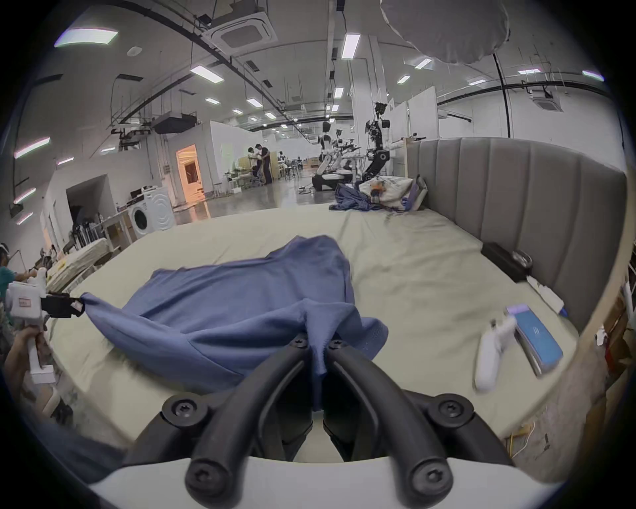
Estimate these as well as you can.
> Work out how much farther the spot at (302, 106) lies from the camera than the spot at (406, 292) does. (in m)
5.47 m
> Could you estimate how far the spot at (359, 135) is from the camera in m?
4.85 m
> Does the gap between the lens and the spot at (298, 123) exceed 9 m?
no
